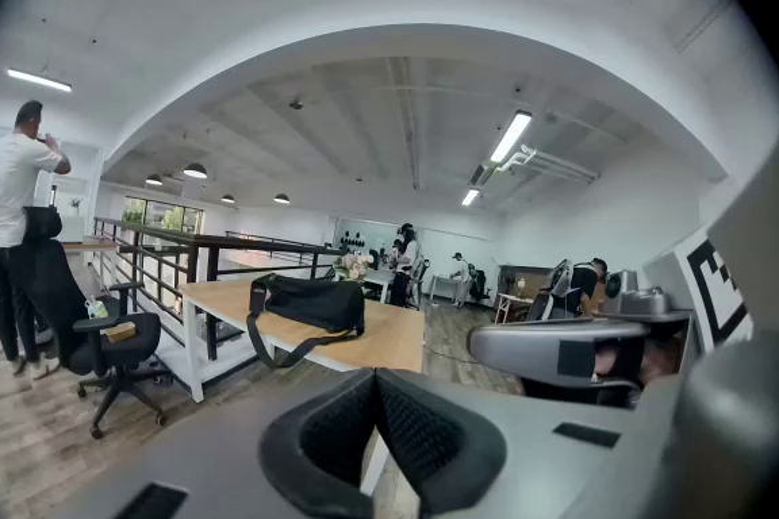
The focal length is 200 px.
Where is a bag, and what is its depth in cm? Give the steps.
Pixel: (329, 306)
Opposite edges: (246, 321), (363, 321)
Size in the image = 363 - 246 = 117 px
Real size ~ 43.4 cm
Distance = focal length * real size / size in the image = 200 * 43.4 / 117 = 74.2 cm
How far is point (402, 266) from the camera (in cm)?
306.4
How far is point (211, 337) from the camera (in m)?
1.201
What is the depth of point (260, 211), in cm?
662.4
